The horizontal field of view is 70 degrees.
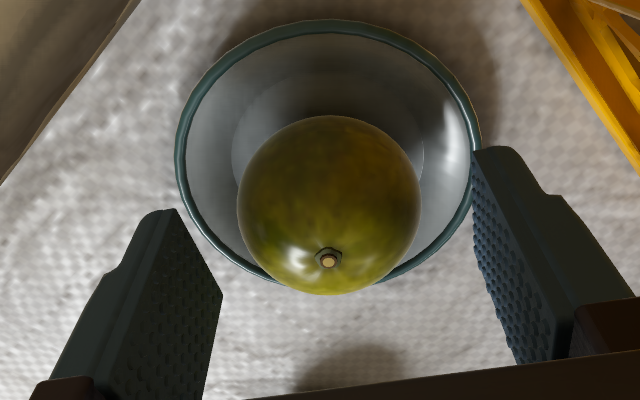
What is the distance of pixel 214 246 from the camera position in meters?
0.17

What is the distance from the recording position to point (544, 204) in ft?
0.30

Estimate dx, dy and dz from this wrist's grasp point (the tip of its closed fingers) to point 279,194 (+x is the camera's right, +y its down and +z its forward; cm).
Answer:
(-1.4, -1.0, -1.2)

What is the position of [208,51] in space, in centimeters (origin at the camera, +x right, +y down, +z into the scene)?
(-3.5, -4.7, 14.5)

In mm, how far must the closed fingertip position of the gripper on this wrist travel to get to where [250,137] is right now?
50

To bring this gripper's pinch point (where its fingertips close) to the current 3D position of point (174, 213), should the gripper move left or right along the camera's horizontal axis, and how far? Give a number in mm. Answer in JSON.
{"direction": "left", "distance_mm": 43}

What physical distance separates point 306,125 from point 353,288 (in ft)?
0.16

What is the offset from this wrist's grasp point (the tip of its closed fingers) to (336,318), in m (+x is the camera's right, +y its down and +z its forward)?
(0.004, 0.046, 0.080)

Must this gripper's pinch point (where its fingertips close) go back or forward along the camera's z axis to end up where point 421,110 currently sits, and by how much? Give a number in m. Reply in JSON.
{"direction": "forward", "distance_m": 0.019}

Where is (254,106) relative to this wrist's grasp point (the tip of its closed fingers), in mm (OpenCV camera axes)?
(-25, -40, 22)

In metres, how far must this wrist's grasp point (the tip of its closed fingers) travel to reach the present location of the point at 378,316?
0.09

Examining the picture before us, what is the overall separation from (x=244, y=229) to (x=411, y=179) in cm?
4.9

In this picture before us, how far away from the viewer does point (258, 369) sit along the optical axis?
23.2cm

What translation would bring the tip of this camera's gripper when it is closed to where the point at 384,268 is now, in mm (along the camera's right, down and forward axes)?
(15, 10, -1)

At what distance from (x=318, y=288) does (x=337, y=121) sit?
0.156 feet

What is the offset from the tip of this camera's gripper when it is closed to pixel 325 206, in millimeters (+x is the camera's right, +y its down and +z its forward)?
(-2, -7, -15)

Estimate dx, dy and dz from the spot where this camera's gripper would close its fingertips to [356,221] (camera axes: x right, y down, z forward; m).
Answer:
(0.006, -0.003, -0.014)

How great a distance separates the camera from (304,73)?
0.480 feet

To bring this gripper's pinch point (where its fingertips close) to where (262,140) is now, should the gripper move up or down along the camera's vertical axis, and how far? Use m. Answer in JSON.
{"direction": "up", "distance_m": 0.030}

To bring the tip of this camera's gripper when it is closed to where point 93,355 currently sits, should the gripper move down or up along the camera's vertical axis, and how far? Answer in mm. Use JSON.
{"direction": "down", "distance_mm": 21}
